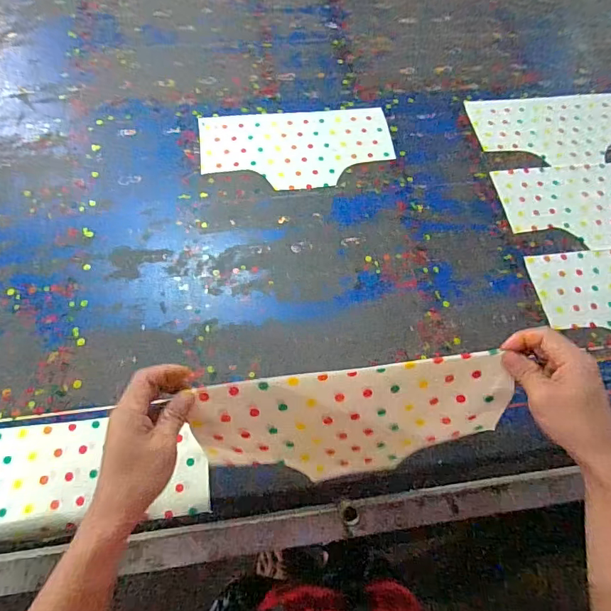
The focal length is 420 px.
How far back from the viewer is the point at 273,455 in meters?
0.454

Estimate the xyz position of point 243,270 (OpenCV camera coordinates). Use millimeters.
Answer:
(-91, -51, 613)

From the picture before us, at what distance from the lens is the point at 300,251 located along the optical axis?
2.058 feet

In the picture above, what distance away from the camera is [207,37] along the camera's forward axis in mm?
819

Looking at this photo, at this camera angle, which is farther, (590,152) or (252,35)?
(252,35)

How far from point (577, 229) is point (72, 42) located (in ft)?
3.205

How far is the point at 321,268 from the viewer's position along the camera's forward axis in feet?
2.024

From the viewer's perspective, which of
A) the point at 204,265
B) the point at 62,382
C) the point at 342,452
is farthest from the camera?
the point at 204,265

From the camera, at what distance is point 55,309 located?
1.869 feet

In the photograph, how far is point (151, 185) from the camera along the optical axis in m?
0.667

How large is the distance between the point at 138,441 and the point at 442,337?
41.3 cm

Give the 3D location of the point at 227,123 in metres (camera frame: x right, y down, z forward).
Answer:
(-0.135, -0.315, 0.729)

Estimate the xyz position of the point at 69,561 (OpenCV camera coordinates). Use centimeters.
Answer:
(-18.4, 20.0, 32.7)

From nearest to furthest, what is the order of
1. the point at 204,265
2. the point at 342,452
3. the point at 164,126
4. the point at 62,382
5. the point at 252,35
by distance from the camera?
the point at 342,452, the point at 62,382, the point at 204,265, the point at 164,126, the point at 252,35

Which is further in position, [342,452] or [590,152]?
[590,152]

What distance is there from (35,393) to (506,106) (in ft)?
2.937

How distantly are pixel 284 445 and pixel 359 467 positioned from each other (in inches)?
4.05

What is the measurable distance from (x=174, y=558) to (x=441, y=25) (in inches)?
40.56

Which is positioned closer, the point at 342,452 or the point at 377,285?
the point at 342,452

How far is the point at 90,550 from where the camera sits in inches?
12.86

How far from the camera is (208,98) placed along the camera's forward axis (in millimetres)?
750

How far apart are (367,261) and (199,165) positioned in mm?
320

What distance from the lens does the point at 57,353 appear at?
0.544 m
